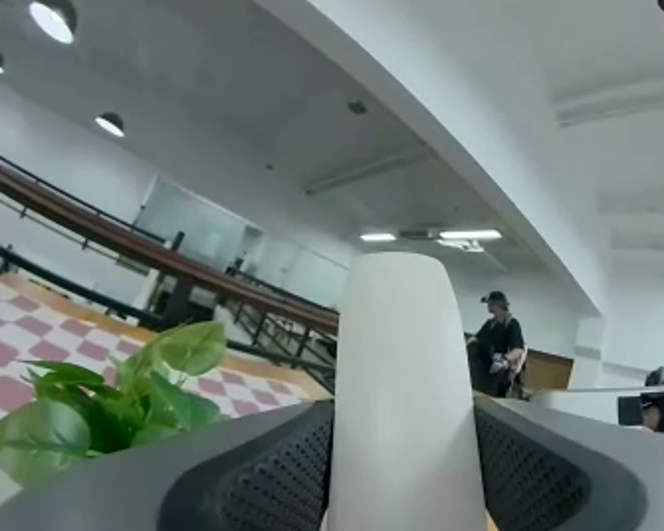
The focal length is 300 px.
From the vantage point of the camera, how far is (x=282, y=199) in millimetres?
6428

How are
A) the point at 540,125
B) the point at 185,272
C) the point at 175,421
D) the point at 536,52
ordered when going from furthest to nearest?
the point at 540,125
the point at 536,52
the point at 185,272
the point at 175,421

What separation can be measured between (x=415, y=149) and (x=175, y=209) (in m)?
5.006

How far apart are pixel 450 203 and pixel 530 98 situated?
2697 mm

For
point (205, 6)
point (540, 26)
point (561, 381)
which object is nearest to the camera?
point (540, 26)

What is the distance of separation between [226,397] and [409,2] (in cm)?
207.8

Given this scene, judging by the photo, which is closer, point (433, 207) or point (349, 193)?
point (433, 207)

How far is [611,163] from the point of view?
2.217 metres

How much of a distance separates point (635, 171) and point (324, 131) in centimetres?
421.2

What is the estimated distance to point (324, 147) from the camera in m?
4.834

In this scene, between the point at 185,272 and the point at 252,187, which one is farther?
the point at 252,187

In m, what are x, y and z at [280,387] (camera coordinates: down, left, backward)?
(0.353, 0.158, -0.859)

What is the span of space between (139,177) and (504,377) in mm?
6903

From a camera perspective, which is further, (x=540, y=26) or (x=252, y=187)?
(x=252, y=187)

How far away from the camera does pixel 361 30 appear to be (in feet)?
3.951

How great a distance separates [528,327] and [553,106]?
11.837 ft

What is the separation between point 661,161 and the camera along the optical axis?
1.785 m

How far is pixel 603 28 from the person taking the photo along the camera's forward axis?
1.251 metres

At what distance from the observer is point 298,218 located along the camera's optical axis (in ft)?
21.877

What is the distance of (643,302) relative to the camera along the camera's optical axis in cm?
277.9

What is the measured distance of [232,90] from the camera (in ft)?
13.726

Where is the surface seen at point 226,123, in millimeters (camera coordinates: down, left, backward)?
(-2578, 2023, -5272)

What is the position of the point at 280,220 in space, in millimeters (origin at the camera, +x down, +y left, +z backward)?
(-955, 1127, -6533)
